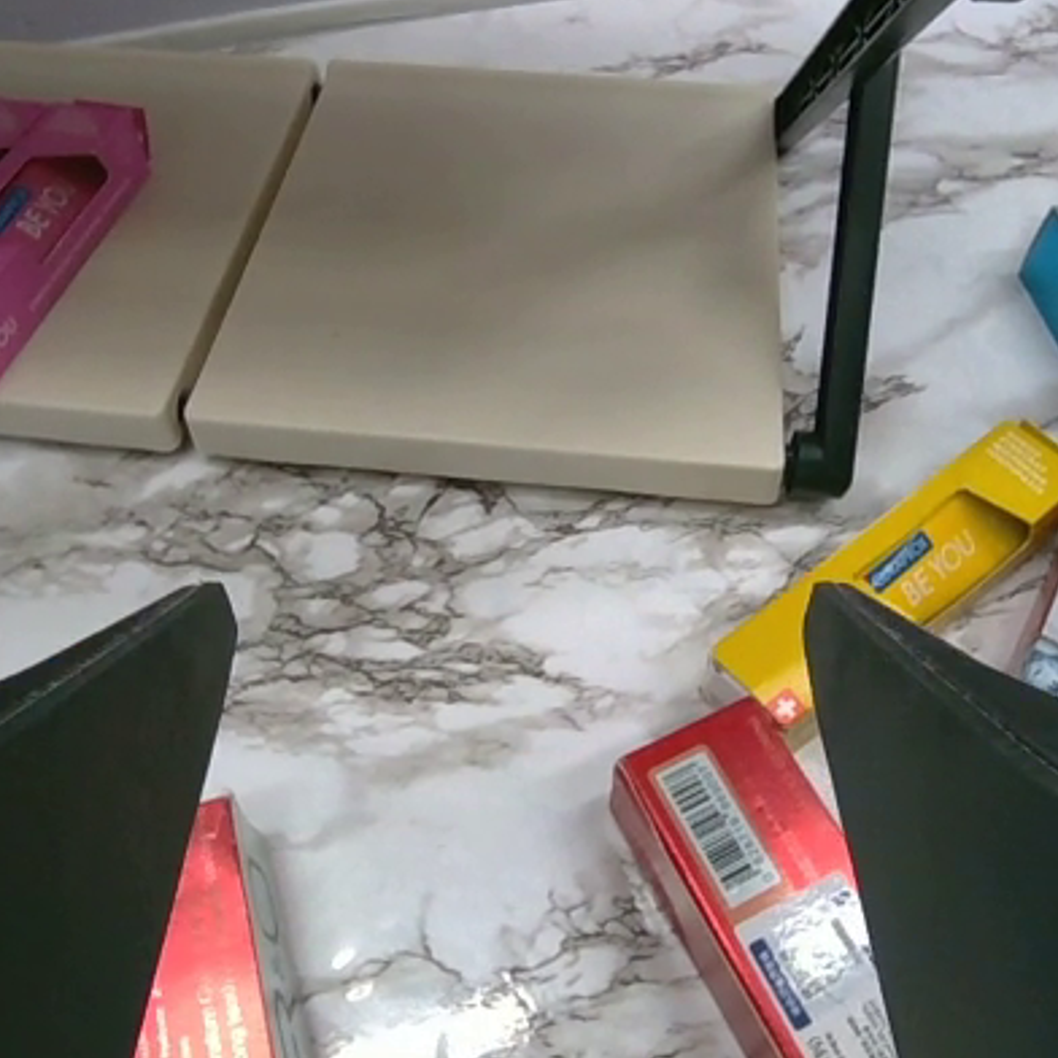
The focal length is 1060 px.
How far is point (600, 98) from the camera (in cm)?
52.4
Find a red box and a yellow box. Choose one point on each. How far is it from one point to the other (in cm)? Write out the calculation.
Red box: at (740, 848), depth ≈ 30.1 cm
Yellow box: at (997, 503), depth ≈ 37.7 cm
Difference across the image ≈ 14.3 cm
Depth difference = 37.7 − 30.1 = 7.6 cm
Total distance = √(difference across the image² + depth difference²) = √(14.3² + 7.6²) = 16.2 cm
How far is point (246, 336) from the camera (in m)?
0.43
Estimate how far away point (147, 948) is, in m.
0.12
